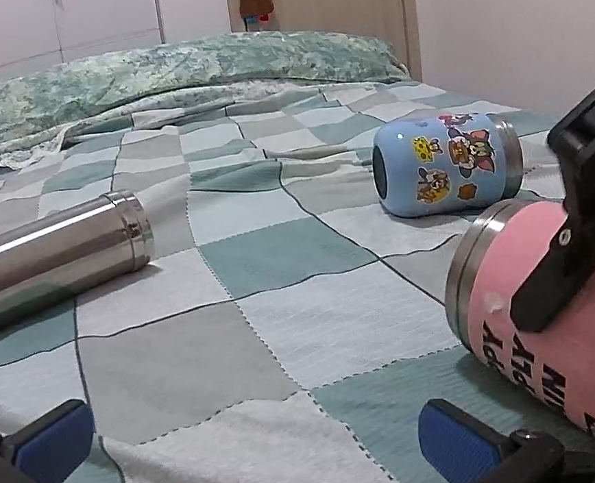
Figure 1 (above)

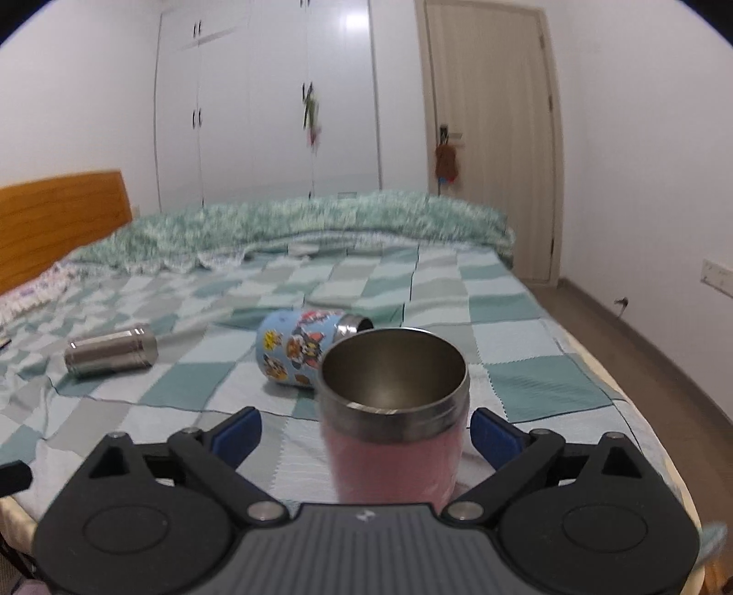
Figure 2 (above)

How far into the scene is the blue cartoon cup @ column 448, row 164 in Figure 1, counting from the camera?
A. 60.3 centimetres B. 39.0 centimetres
B
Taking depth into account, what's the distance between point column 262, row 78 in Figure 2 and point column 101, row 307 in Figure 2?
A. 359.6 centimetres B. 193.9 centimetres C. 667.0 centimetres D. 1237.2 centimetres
B
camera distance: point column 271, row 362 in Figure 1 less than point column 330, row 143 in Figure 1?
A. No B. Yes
B
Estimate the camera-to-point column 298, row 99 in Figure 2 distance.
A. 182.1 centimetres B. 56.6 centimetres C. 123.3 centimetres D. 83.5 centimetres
A
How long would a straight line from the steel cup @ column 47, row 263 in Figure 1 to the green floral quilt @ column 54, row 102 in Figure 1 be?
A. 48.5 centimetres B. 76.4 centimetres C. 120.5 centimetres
B
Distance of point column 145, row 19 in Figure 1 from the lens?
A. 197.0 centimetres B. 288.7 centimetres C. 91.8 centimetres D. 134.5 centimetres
A
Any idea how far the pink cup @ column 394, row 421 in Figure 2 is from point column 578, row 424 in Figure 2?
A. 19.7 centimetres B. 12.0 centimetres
A
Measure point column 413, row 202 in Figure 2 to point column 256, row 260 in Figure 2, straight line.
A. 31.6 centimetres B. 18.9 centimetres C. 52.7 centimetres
C
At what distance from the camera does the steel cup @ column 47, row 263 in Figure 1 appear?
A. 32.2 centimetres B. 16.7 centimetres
A
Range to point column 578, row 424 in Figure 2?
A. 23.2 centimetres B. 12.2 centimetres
A
